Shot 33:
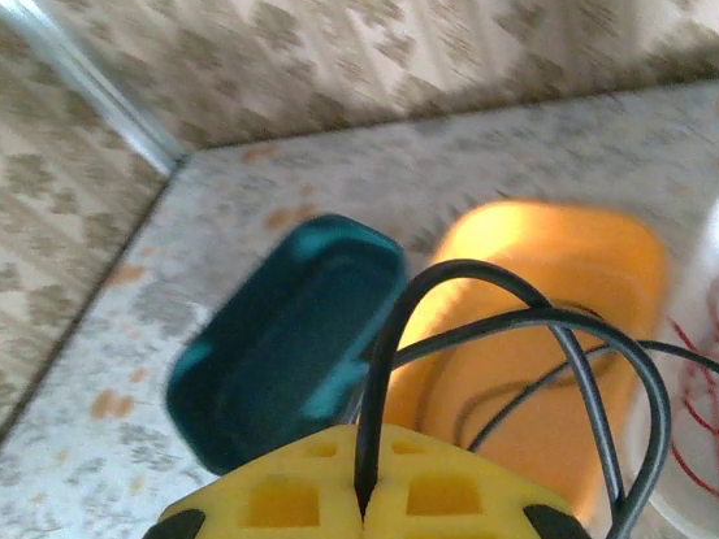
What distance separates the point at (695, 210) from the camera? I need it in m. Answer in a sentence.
In this image, the depth of the point at (695, 210) is roughly 0.407 m.
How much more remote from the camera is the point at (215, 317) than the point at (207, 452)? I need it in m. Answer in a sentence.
The camera's distance to the point at (215, 317) is greater than its distance to the point at (207, 452) by 0.072 m.
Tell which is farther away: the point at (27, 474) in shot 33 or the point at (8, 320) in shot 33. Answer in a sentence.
Between the point at (27, 474) in shot 33 and the point at (8, 320) in shot 33, the more distant from the lens is the point at (8, 320) in shot 33.
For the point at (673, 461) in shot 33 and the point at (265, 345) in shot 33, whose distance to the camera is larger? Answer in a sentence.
Of the two, the point at (673, 461) in shot 33 and the point at (265, 345) in shot 33, the farther is the point at (265, 345) in shot 33.
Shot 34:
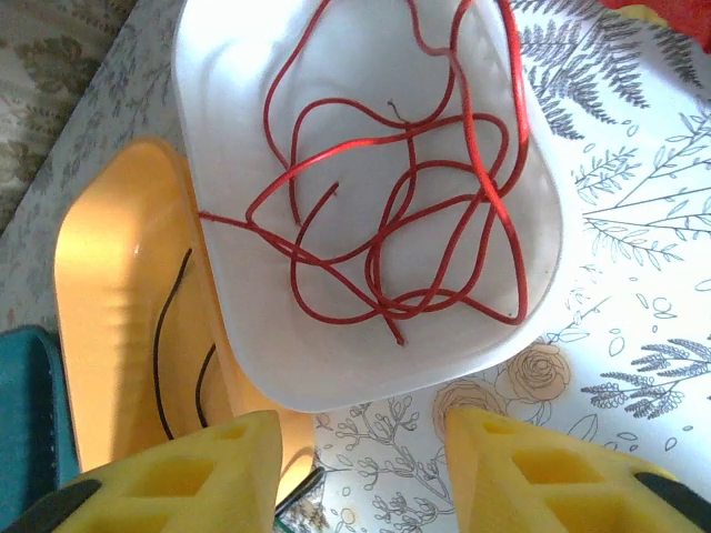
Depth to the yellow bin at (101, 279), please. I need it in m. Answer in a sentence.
The distance from the camera to the yellow bin at (101, 279) is 0.335 m.
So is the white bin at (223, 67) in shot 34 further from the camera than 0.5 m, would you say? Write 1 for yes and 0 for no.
0
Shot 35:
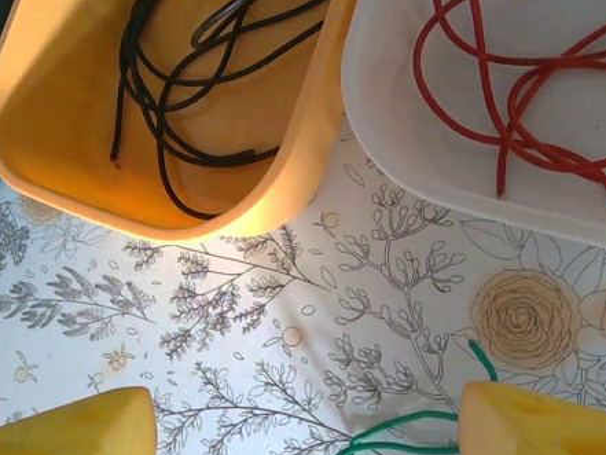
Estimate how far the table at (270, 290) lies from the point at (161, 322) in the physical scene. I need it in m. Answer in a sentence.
The 3D distance between the point at (161, 322) and the table at (270, 290) comes to 0.060 m.
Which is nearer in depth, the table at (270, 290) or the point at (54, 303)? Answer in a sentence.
Between the table at (270, 290) and the point at (54, 303), the lens is nearest to the table at (270, 290).
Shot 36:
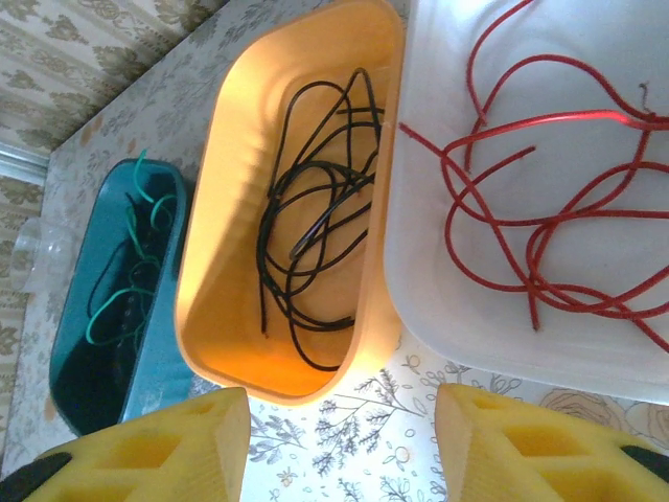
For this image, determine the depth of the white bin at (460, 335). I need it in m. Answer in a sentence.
The white bin at (460, 335) sits 0.191 m from the camera.
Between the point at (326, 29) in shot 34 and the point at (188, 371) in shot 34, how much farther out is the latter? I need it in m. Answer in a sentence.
Subtracting the depth of the point at (326, 29) in shot 34 from that of the point at (188, 371) in shot 34 gives 0.056 m.
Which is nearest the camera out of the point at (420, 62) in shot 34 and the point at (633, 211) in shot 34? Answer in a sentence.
Between the point at (633, 211) in shot 34 and the point at (420, 62) in shot 34, the nearer to the camera turns out to be the point at (633, 211) in shot 34.
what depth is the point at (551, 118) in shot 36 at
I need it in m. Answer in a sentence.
From the lens, the point at (551, 118) in shot 36 is about 0.158 m away.
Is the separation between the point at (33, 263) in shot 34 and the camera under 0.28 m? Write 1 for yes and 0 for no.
0
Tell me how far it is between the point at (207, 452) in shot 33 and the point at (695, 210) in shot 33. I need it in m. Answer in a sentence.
distance from the point at (207, 452) in shot 33 to the point at (695, 210) in shot 33 is roughly 0.445 m
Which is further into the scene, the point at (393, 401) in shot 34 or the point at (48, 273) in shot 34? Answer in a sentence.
Comparing the point at (48, 273) in shot 34 and the point at (393, 401) in shot 34, the more distant object is the point at (48, 273) in shot 34.
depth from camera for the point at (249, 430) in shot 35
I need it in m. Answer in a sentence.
The distance from the camera to the point at (249, 430) in shot 35 is 0.242 m.
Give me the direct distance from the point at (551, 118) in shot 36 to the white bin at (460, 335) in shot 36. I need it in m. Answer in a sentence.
The estimated distance from the white bin at (460, 335) in shot 36 to the point at (551, 118) in shot 36 is 0.100 m.
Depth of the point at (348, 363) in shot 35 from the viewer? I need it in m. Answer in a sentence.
By my estimate, the point at (348, 363) in shot 35 is 0.231 m from the camera.
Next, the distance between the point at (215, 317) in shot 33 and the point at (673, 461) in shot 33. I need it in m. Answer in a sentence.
The estimated distance from the point at (673, 461) in shot 33 to the point at (215, 317) in shot 33 is 0.385 m.
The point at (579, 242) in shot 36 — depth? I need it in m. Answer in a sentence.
In camera coordinates, the point at (579, 242) in shot 36 has a depth of 0.202 m.
